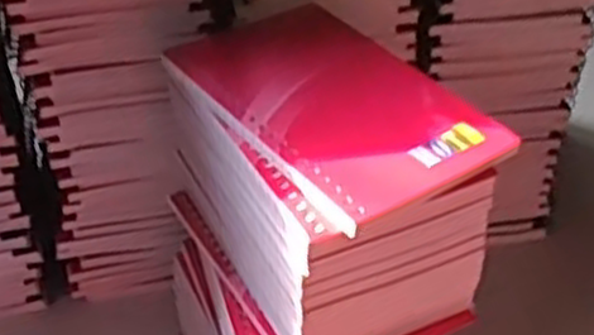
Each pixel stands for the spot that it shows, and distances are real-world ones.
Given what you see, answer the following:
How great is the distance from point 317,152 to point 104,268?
22.7 cm

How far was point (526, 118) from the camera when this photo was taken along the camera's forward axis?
519 millimetres

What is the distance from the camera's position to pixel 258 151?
35.3 cm

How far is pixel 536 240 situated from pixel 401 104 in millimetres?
238

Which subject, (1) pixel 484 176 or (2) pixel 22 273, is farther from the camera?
(2) pixel 22 273

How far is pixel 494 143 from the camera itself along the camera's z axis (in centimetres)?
35.4

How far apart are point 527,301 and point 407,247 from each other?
0.218 metres

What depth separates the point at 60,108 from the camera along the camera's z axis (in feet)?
1.505

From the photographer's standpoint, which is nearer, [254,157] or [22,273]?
[254,157]

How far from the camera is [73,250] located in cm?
52.1

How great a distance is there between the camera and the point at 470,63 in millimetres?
492

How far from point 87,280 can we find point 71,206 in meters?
0.052

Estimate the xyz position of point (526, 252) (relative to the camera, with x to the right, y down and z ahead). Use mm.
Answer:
(138, 51, 563)

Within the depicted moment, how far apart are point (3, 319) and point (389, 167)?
0.281 m

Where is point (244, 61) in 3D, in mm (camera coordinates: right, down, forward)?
(-22, -45, 407)

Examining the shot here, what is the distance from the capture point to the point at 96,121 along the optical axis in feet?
1.550

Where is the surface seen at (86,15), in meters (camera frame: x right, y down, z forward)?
(-0.095, -0.069, 0.434)

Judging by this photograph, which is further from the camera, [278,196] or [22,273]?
[22,273]

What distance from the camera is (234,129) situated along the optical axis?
1.193 ft

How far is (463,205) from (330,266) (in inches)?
2.32

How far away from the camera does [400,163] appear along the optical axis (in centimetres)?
34.4
